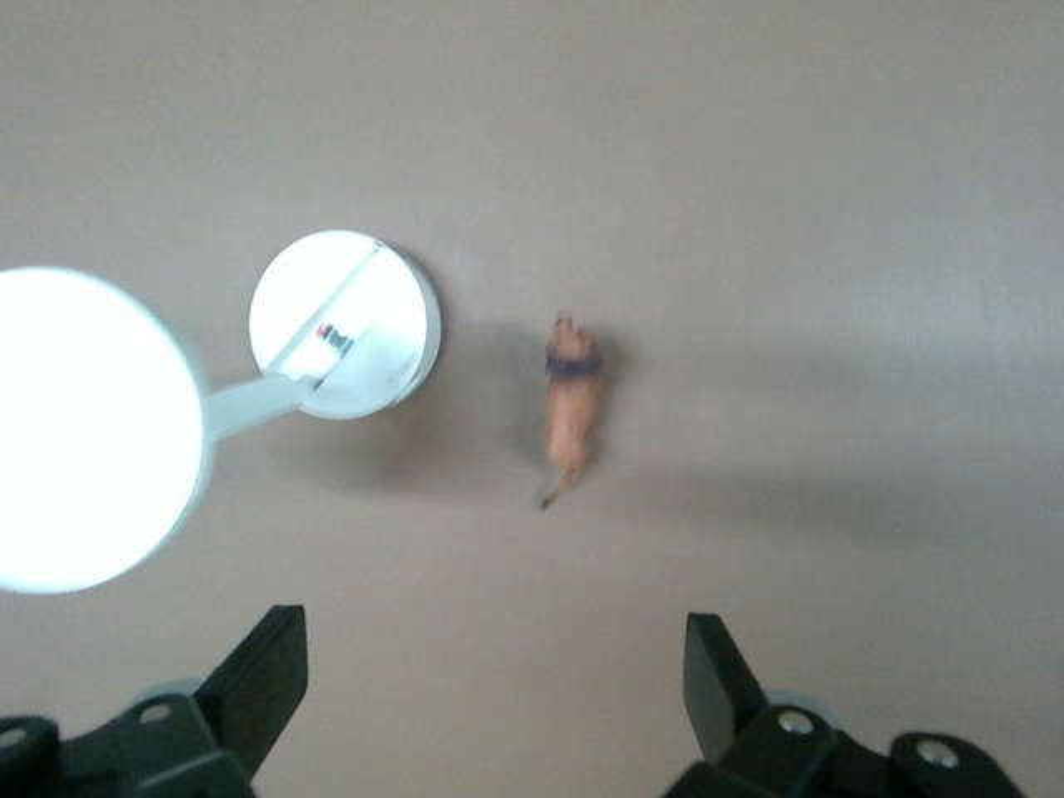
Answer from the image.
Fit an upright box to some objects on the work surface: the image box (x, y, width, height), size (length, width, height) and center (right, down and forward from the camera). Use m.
brown toy animal figurine: [540, 314, 63, 195], [0.112, 0.029, 0.073], [0.025, 0.008, 0.398] m

